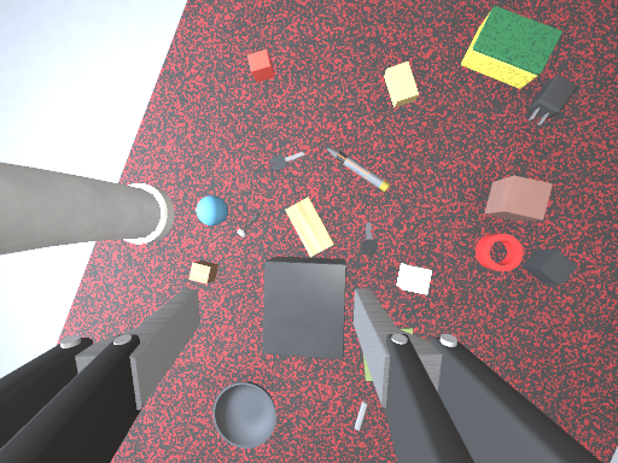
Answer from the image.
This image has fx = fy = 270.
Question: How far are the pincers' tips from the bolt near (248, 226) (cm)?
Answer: 27.9

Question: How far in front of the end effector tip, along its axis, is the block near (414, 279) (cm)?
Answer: 20.8

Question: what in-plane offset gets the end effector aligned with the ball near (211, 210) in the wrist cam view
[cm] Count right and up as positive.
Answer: [-11.0, 1.5]

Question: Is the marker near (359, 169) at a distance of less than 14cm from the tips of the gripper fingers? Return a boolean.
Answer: False

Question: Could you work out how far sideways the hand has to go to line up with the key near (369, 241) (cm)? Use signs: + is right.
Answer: 10.5

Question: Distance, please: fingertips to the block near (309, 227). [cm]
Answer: 24.1

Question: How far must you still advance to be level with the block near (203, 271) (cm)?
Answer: 24.8

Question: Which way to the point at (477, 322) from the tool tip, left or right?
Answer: right

